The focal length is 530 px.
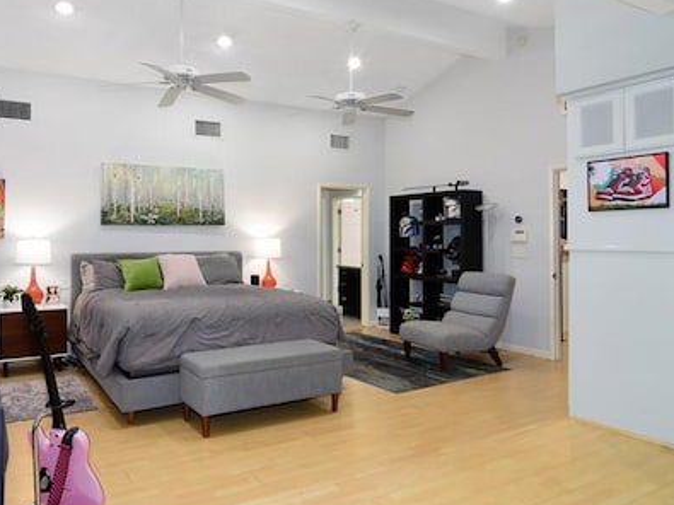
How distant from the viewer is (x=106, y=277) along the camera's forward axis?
5388mm

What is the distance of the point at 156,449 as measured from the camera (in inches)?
128

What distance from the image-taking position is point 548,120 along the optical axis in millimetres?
6137

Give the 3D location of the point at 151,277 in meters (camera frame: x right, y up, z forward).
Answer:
(-1.99, -0.26, 5.43)

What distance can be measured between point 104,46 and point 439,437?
15.4ft

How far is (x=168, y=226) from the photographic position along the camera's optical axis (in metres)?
6.23

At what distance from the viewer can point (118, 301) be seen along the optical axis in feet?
14.3

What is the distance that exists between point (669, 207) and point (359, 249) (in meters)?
5.51

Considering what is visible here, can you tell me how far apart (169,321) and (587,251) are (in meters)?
2.96

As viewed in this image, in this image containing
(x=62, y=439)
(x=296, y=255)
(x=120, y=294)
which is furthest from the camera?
(x=296, y=255)

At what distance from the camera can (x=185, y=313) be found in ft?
12.8

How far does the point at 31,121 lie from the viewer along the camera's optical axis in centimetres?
531

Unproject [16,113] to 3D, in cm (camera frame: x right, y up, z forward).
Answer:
(-345, 149, 521)

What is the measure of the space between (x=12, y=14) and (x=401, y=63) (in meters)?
4.39

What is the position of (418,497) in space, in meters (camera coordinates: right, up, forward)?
(0.37, -1.16, 2.63)

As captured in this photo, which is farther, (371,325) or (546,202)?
(371,325)

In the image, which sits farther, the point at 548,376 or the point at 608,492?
the point at 548,376

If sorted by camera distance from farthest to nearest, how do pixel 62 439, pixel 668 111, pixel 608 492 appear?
pixel 668 111 > pixel 608 492 > pixel 62 439

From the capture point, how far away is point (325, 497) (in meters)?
2.57

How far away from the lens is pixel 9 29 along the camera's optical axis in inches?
178

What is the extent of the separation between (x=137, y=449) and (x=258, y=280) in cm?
373

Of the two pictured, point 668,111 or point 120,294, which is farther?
point 120,294

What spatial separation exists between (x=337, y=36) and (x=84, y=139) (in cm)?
305
